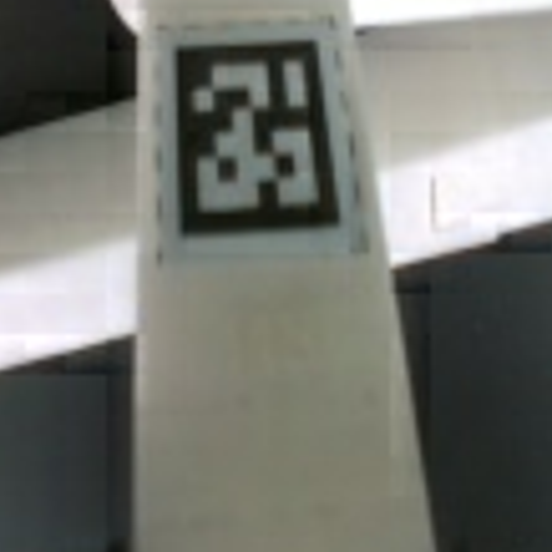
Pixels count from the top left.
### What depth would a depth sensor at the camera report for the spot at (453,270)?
25.8 cm

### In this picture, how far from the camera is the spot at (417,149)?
19.4 cm

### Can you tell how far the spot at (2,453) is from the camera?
28.1 cm

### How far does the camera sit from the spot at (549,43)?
19.1 cm

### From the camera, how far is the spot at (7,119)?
21.5 cm

